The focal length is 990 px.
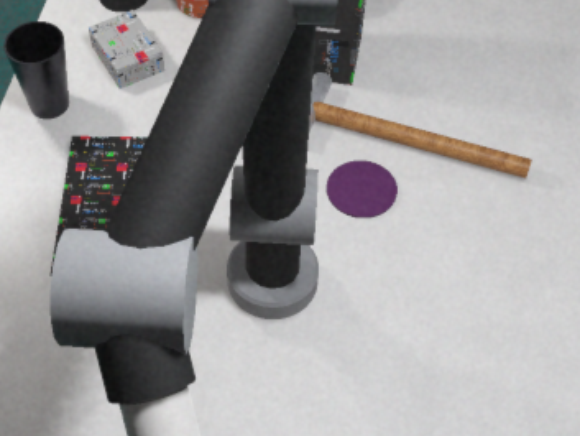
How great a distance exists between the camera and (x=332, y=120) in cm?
129.4

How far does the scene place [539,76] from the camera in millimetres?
1369

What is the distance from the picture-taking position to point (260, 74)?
0.671m

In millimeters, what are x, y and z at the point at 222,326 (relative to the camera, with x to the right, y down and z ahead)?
(-77, 124, 1131)

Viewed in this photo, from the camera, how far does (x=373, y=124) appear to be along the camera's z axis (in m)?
1.282

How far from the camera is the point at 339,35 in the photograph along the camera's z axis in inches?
50.48

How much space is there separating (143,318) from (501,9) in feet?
3.181

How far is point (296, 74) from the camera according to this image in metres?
0.779

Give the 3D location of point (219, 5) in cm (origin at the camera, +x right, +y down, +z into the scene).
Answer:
(-4.8, -14.3, 67.2)

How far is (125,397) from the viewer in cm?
64.2

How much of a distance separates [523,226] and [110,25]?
607mm

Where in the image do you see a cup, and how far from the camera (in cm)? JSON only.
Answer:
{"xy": [41, 76], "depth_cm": 123.0}

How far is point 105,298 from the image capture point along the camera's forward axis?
629 mm

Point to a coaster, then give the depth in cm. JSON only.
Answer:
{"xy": [362, 190], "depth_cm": 124.5}

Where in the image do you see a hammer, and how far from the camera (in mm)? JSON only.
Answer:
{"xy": [411, 134], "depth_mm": 1273}
